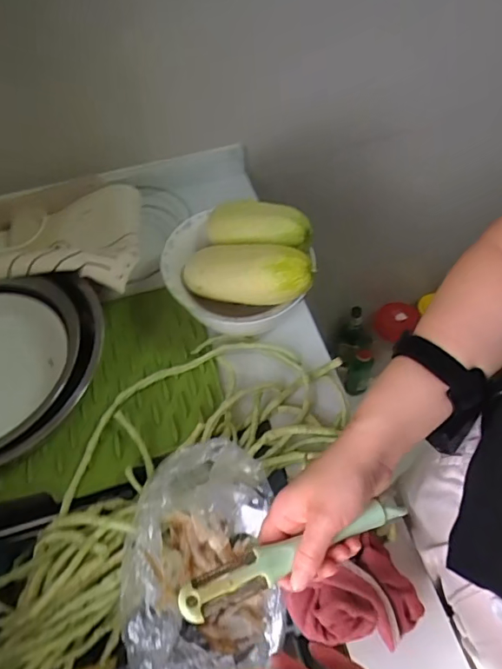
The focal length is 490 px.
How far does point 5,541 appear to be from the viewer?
581 millimetres

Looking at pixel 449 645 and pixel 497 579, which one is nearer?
pixel 497 579

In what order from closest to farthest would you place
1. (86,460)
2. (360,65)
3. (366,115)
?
(86,460) → (360,65) → (366,115)

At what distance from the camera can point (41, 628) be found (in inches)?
18.94

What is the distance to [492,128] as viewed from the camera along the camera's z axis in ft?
3.886

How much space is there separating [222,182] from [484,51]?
2.038ft

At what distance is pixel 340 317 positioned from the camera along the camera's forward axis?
1419 mm

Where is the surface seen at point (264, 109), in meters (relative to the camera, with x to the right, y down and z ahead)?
(0.021, -0.360, 0.773)

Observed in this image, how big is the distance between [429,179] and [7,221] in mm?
965

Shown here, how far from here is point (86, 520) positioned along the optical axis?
513 millimetres

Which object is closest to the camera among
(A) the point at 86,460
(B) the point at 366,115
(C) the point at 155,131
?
(A) the point at 86,460

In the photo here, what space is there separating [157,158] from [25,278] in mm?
334

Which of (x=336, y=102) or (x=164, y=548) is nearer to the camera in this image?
(x=164, y=548)

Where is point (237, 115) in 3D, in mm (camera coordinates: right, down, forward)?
(-21, -343, 756)

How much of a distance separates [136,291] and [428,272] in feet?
3.258

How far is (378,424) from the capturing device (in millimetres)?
384

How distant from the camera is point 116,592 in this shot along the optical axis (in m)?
0.497

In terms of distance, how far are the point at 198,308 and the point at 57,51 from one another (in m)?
0.316

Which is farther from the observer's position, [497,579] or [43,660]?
[43,660]

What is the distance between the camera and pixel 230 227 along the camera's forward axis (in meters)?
0.628

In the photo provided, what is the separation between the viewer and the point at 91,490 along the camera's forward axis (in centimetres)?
58.1

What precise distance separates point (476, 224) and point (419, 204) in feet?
0.772

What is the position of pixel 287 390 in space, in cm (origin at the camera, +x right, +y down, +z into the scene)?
(4.7, 7.1, 62.0)
